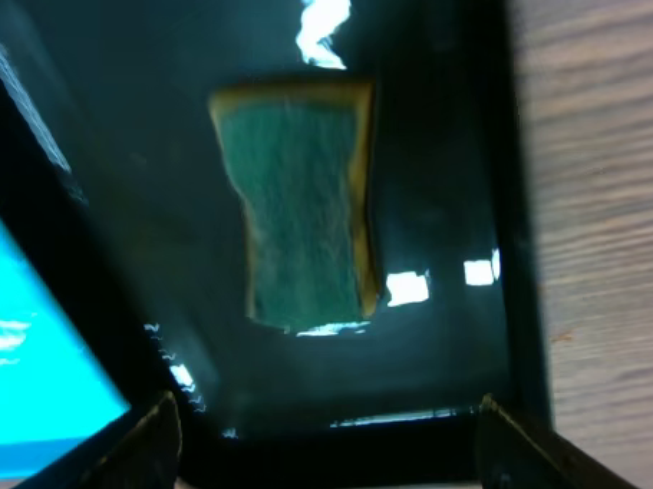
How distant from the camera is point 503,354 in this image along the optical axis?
0.225 metres

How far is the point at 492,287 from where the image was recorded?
0.207m

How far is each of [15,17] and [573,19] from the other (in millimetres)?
197

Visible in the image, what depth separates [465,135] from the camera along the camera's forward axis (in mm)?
176

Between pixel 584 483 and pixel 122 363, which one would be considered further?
pixel 122 363

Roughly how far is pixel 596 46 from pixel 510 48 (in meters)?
0.029

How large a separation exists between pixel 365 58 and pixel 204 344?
158mm

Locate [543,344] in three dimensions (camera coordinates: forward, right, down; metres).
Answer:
(0.221, 0.104, 0.048)

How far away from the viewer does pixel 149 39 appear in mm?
168

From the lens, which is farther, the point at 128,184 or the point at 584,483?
the point at 128,184

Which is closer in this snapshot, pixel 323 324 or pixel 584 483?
pixel 584 483

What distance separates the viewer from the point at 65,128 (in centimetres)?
18.7

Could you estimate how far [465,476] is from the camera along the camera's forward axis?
22.7cm

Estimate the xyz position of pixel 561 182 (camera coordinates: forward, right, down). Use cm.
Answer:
(18.3, 9.3, -2.4)

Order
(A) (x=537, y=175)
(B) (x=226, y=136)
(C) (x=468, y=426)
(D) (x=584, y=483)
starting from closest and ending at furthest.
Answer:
(D) (x=584, y=483) → (B) (x=226, y=136) → (A) (x=537, y=175) → (C) (x=468, y=426)

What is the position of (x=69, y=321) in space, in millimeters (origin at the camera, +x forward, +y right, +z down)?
(198, -110, 33)

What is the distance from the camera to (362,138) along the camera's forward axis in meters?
0.159

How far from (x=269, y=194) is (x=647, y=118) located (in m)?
0.140

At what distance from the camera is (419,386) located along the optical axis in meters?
0.239

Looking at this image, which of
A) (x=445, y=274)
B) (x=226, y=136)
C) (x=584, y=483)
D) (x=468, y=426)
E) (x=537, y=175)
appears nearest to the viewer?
(x=584, y=483)

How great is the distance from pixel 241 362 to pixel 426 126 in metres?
0.149

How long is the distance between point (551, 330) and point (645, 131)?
9.5 cm

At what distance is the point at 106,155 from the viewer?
0.628 feet
